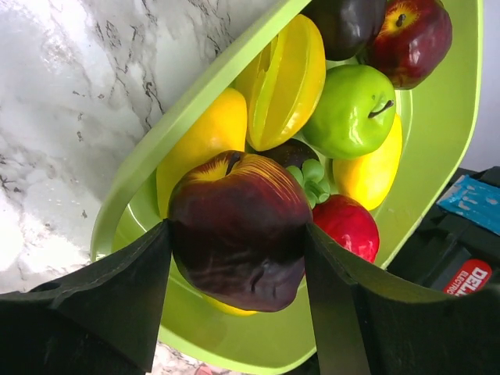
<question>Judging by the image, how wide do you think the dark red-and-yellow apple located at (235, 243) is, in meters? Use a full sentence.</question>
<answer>The dark red-and-yellow apple located at (235, 243) is roughly 0.062 m across.</answer>
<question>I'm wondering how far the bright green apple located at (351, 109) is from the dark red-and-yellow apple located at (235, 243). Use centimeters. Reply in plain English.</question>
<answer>Straight-line distance, the dark red-and-yellow apple located at (235, 243) to the bright green apple located at (351, 109): 15.0 cm.</answer>
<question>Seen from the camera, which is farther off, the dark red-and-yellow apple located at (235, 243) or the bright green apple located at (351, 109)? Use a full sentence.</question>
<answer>Between the dark red-and-yellow apple located at (235, 243) and the bright green apple located at (351, 109), the object deeper in the scene is the bright green apple.</answer>
